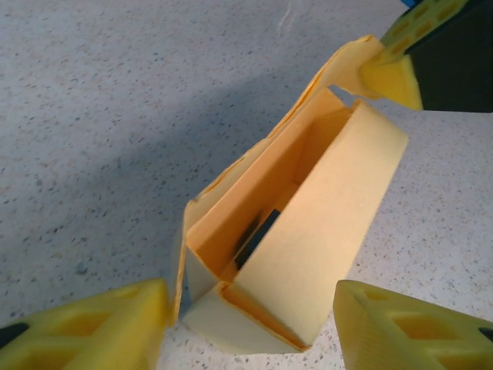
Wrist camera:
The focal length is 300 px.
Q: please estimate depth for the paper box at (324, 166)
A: 15.1 cm
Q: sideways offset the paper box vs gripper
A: 3.7 cm to the right
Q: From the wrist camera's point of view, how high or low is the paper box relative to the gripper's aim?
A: 1.2 cm up
